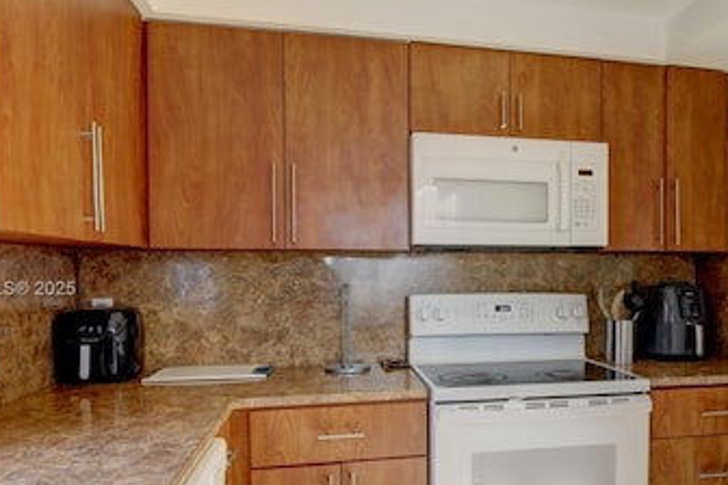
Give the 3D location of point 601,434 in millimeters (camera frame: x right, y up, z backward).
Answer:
(802, -649, -1957)

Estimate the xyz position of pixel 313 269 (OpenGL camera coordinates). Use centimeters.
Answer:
(-18, -12, -262)

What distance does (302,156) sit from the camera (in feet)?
7.65

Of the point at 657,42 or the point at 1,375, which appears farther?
the point at 657,42

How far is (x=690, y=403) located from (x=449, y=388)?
0.90 meters

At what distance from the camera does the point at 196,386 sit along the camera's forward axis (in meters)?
2.20

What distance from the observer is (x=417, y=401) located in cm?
199

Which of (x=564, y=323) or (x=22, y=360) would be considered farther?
(x=564, y=323)

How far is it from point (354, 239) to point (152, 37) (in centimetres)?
93

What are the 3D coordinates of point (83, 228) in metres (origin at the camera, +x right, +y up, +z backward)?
(-0.68, 0.03, -1.75)

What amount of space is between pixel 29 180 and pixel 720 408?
217 cm

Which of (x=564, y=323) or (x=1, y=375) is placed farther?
(x=564, y=323)

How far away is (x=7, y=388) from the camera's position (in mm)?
2007

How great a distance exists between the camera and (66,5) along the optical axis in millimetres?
1658

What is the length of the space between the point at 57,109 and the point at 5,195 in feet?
1.14

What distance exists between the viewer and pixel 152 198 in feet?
7.56

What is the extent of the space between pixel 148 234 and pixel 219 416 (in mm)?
811

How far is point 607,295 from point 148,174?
1866 millimetres

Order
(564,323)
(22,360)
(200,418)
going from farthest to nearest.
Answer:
1. (564,323)
2. (22,360)
3. (200,418)

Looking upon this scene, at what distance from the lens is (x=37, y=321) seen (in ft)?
7.39

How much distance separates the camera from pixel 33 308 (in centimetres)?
223

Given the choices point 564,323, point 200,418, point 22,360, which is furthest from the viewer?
point 564,323

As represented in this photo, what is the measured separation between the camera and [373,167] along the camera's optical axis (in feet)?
7.66
